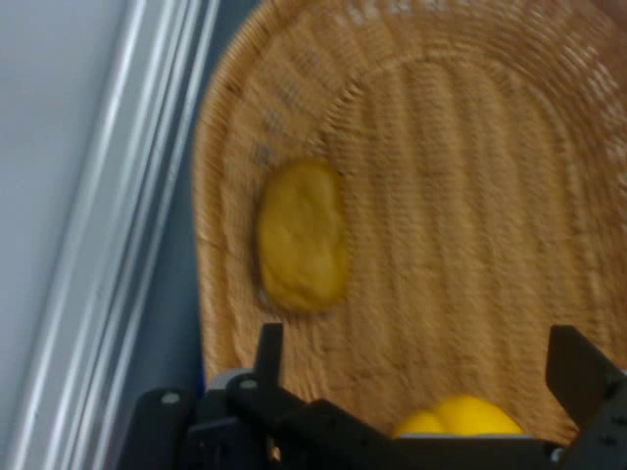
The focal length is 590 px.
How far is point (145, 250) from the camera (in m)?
0.526
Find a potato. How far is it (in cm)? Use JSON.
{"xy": [301, 225], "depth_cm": 34.2}
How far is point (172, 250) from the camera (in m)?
0.555
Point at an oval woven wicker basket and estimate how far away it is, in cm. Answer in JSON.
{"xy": [466, 117], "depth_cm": 37.9}
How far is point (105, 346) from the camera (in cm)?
49.6
